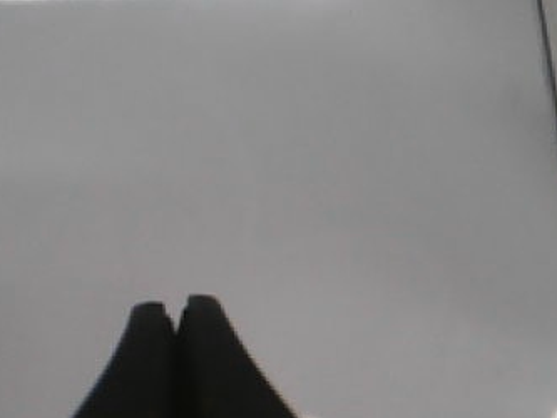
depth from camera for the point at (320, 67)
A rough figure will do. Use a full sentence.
From where the picture was taken, the point at (320, 67) is about 0.22 m away.
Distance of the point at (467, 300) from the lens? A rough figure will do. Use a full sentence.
In camera coordinates, the point at (467, 300) has a depth of 0.21 m.
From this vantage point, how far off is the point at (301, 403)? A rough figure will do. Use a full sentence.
From the viewpoint of this photo, the point at (301, 403) is 0.20 m away.
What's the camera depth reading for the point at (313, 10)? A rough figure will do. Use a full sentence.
From the lens, the point at (313, 10) is about 0.22 m away.
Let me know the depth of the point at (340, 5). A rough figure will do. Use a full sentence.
From where the picture was taken, the point at (340, 5) is about 0.22 m away.
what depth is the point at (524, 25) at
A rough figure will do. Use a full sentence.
As far as I can tell, the point at (524, 25) is 0.23 m from the camera.
